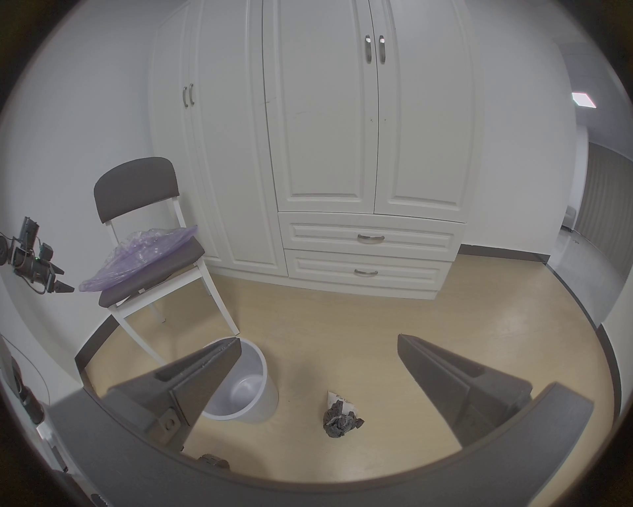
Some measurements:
Measure how much further back the spot at pixel 328,261 is relative to the spot at pixel 286,103. Report lengths in inches. Tell me briefly. Depth difference is 12.7 inches.
Measure how much further back the spot at pixel 207,231 is relative to the spot at pixel 192,255. Report lengths in inches. Tell me briefly. Depth difference is 16.6 inches.
Camera distance of the spot at pixel 247,385? Report lengths in inches. Tell me briefly. It's about 19.4 inches away.
please estimate depth for the spot at pixel 382,384
Report lengths in inches. Tell me briefly. About 19.2 inches from the camera.
Give me the direct distance from the spot at pixel 247,385 to the spot at pixel 286,103. Report lengths in inches. Tell me briefly. Around 40.0 inches.
Based on this photo, what's the distance between the spot at pixel 336,134 and the spot at pixel 328,261? Report lengths in inches. Tell me briefly. Close to 21.0 inches.
How far off is the spot at pixel 382,384 from the spot at pixel 192,255? Report lengths in inches. Tell me briefly. approx 30.1 inches
please estimate depth for the spot at pixel 336,134
Report lengths in inches. Tell me briefly. The spot at pixel 336,134 sits about 20.2 inches away.
